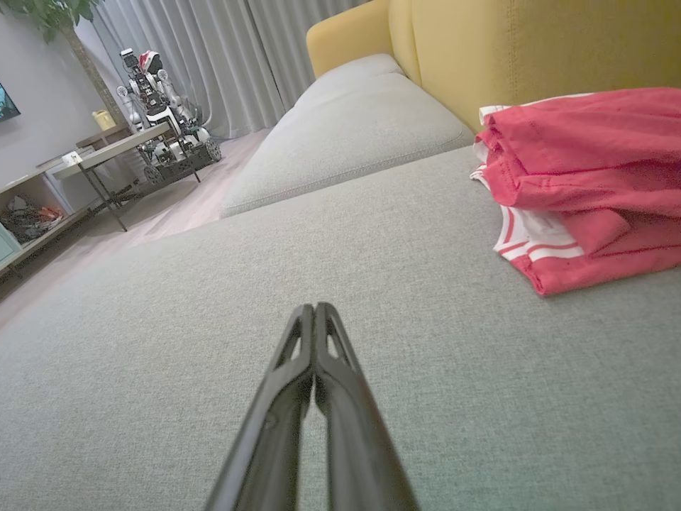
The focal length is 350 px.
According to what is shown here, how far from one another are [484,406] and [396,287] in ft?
0.350

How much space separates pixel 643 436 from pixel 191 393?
0.269 m

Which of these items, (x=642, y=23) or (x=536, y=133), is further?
(x=642, y=23)

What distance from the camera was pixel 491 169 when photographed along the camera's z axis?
27.7 centimetres

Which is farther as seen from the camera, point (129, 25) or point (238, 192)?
point (129, 25)

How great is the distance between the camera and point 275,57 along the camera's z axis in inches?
142.35

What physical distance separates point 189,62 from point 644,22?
4084 mm

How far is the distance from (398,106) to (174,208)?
5.977ft

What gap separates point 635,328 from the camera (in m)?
0.200

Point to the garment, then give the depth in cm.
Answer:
[621, 177], 22.7 cm

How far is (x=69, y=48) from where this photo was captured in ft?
10.083

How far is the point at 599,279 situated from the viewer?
223 mm

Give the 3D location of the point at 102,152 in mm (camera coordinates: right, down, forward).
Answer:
(-1415, -614, 2006)

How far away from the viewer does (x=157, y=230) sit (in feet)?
6.487

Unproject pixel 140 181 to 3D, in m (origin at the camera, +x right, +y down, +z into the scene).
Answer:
(-2.050, -0.765, 3.492)

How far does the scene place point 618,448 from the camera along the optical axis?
0.533 feet

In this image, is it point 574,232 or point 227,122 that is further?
point 227,122

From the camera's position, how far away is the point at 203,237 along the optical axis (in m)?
0.495
